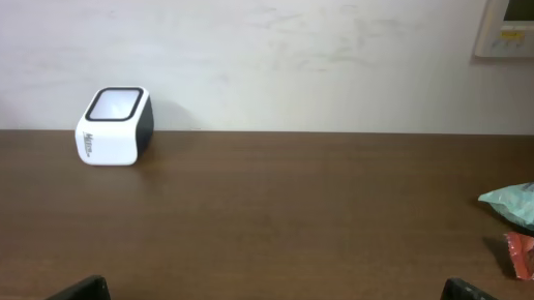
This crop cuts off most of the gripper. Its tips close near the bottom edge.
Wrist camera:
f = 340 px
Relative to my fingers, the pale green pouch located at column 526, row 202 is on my right.
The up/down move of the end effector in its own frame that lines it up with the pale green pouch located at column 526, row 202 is 0.12m down.
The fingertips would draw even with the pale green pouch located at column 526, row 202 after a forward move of 0.26m.
